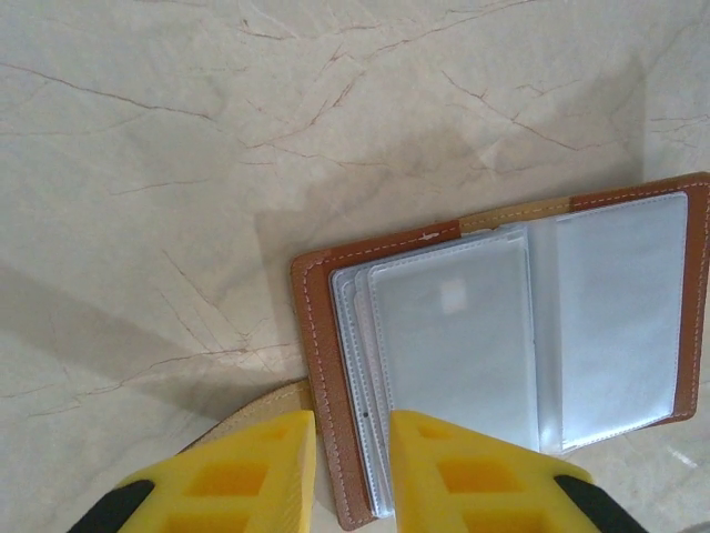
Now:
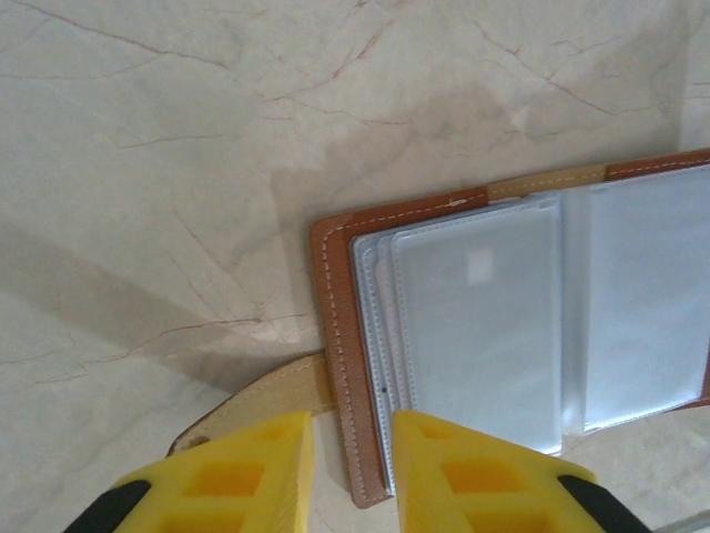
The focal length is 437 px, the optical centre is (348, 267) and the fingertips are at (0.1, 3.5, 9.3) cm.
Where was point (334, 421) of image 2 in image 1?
[319, 446]
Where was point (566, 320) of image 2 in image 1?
[539, 343]
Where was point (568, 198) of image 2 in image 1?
[535, 229]
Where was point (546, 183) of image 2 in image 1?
[515, 215]
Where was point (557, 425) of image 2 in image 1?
[535, 445]
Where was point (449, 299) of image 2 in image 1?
[425, 327]
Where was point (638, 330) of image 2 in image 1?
[608, 351]
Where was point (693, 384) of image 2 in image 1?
[666, 401]
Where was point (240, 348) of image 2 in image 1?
[226, 377]
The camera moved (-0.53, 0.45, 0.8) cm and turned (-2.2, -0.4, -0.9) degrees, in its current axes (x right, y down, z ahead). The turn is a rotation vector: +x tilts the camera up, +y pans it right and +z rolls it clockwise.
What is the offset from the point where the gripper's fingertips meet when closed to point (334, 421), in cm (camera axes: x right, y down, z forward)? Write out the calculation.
Same point in image 1: (319, 446)
Lens distortion: small
Without the rotation = (319, 446) rotated by (2.2, 0.4, 0.9) degrees = (320, 426)
Shift in x = 320 - 334 = -14 px
Pixels from centre = 320 - 348 = -28 px
Depth = (focal length * move right - pixels from centre * move ahead) / shift = (437 * (-0.53) - (-28) * 0.8) / (-14) = (-231.61 - (-22.4)) / (-14) = -209.21 / (-14) = 14.9 cm
Right of the camera = (x - centre x) * depth / focal length = (334 - 348) * 14.9 / 437 = -0.5 cm
Down from the camera = (y - centre y) * depth / focal length = (421 - 267) * 14.9 / 437 = 5.3 cm
Offset = (right, down, depth) - fingertips = (-0.5, 5.3, 14.9) - (0.1, 3.5, 9.3) = (-0.6, 1.8, 5.6) cm
Is that point where the fingertips would close? no
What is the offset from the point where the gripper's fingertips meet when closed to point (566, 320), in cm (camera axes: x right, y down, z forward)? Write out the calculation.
Same point in image 1: (539, 343)
Lens distortion: small
Without the rotation = (539, 343) rotated by (2.2, 0.4, 0.9) degrees = (540, 329)
Shift in x = 540 - 566 = -26 px
Pixels from centre = 540 - 348 = 192 px
Depth = (focal length * move right - pixels from centre * move ahead) / shift = (437 * (-0.53) - 192 * 0.8) / (-26) = (-231.61 - 153.6) / (-26) = -385.21 / (-26) = 14.8 cm
Right of the camera = (x - centre x) * depth / focal length = (566 - 348) * 14.8 / 437 = 7.4 cm
Down from the camera = (y - centre y) * depth / focal length = (320 - 267) * 14.8 / 437 = 1.8 cm
Offset = (right, down, depth) - fingertips = (7.4, 1.8, 14.8) - (0.1, 3.5, 9.3) = (7.3, -1.7, 5.5) cm
Is that point where the fingertips would close? no
